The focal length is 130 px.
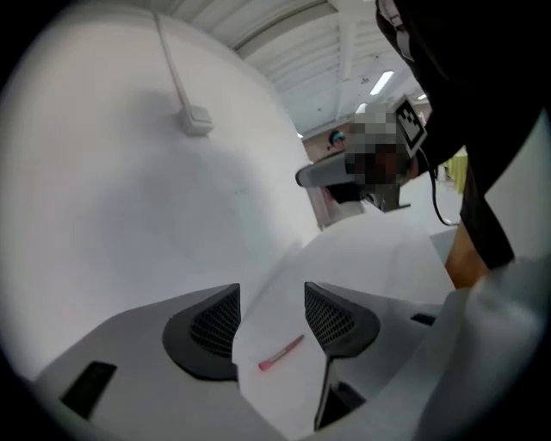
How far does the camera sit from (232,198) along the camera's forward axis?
425mm

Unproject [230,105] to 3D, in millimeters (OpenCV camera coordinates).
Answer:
(-202, -543, 474)

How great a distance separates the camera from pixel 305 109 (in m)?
2.695

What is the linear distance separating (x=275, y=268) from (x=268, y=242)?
125 millimetres

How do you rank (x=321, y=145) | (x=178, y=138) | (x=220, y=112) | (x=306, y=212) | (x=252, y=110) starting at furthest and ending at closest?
(x=321, y=145), (x=306, y=212), (x=252, y=110), (x=220, y=112), (x=178, y=138)

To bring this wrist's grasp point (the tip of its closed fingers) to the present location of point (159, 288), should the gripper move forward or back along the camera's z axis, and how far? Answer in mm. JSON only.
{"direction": "forward", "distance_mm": 89}

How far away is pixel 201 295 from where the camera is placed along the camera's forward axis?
6.0cm

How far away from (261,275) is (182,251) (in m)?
0.302

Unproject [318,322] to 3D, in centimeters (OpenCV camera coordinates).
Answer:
(3.1, 7.0, 7.4)

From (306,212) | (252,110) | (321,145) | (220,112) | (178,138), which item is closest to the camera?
(178,138)

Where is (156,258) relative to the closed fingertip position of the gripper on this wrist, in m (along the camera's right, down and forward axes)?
(-0.251, 0.026, 0.099)

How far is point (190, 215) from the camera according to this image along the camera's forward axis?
11.66 inches

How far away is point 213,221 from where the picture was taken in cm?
34.9

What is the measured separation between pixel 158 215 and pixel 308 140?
197.48 inches

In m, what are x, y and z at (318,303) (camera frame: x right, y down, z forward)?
(0.029, 0.053, 0.073)

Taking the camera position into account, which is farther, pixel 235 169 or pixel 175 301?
pixel 235 169

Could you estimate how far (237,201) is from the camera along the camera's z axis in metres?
0.443

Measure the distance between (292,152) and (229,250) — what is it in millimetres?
1034

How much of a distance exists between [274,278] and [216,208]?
1.231 ft

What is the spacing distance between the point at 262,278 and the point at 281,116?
1.373 metres

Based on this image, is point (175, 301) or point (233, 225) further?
point (233, 225)

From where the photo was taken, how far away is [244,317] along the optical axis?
0.363m

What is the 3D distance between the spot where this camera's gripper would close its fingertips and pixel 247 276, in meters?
0.350

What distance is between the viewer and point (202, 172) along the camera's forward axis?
1.118ft

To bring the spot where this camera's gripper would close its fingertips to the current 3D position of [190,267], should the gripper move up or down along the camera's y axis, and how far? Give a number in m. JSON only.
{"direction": "down", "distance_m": 0.059}

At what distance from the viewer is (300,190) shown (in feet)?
3.325

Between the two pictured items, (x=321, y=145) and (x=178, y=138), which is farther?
(x=321, y=145)
